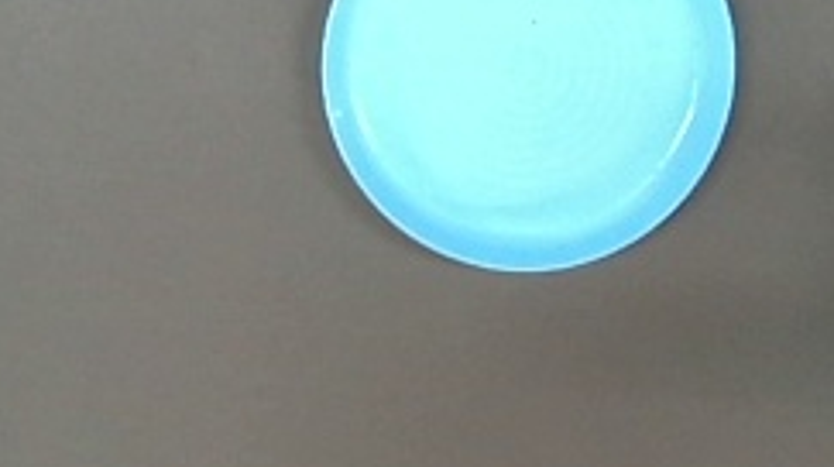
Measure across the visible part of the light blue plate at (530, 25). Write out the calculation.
True size ~ 18.5 cm
Edge pixels: (324, 65), (732, 65)
Size in the image = 732 - 324 = 408 px
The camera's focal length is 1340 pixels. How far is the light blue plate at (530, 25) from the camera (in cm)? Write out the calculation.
Depth = focal length * true size / size in the image = 1340 * 18.5 / 408 = 60.8 cm
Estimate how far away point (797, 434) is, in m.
0.647
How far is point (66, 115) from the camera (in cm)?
62.5
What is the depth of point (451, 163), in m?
0.622
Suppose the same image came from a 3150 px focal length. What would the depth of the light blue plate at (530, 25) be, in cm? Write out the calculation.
Depth = focal length * true size / size in the image = 3150 * 18.5 / 408 = 142.8 cm
